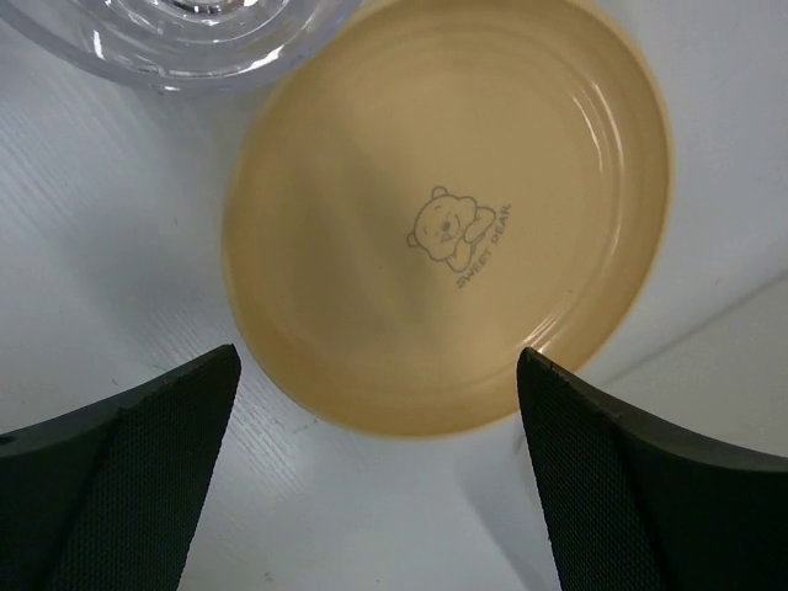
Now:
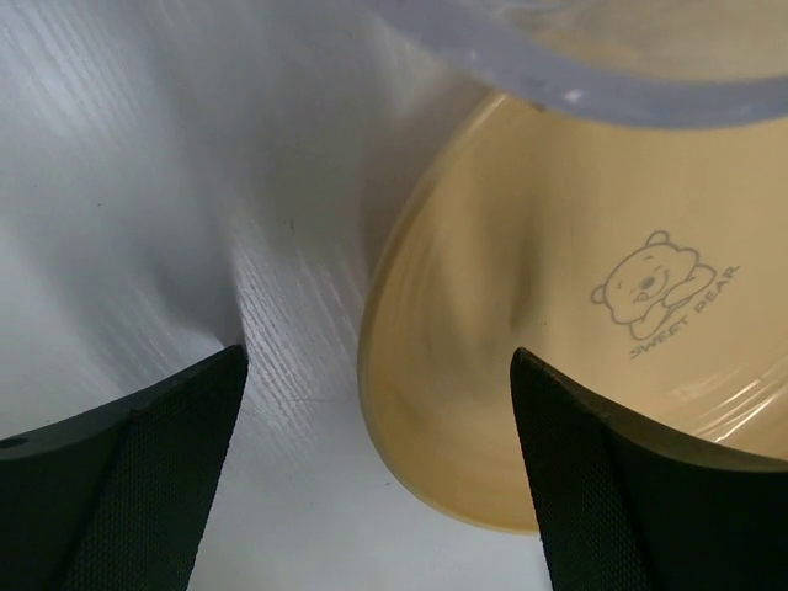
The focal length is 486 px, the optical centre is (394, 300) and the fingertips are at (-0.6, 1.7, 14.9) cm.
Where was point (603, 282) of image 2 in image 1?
[412, 230]
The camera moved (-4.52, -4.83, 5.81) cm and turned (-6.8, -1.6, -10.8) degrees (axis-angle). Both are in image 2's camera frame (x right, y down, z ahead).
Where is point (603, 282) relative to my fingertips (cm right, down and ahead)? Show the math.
In image 1: (412, 230)
Lens distortion: small
Corrected for the turn = (412, 230) rotated by (6.8, 1.6, 10.8) degrees = (445, 176)
Disparity in x = 445 - 603 = -158 px
Pixels from centre = 445 - 394 = 51 px
Depth = (focal length * move right - pixels from centre * move ahead) / disparity = (486 * (-4.52) - 51 * 5.81) / (-158) = (-2196.72 - 296.31) / (-158) = -2493.03 / (-158) = 15.8 cm
Right of the camera = (x - centre x) * depth / focal length = (603 - 394) * 15.8 / 486 = 6.8 cm
Down from the camera = (y - centre y) * depth / focal length = (282 - 300) * 15.8 / 486 = -0.6 cm
From the fingertips = (right, down, depth) - fingertips = (6.8, -0.6, 15.8) - (-0.6, 1.7, 14.9) = (7.4, -2.3, 0.9) cm
Would the fingertips close on that exact spot? no
